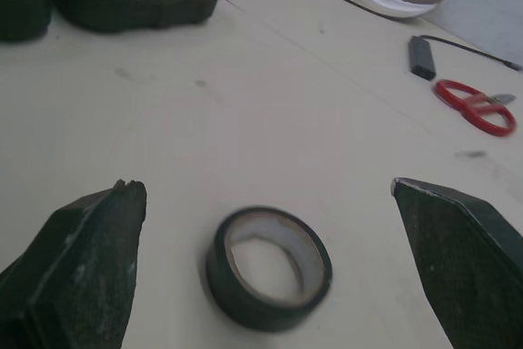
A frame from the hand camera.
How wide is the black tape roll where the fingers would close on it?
5.4cm.
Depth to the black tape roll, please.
14.3cm.
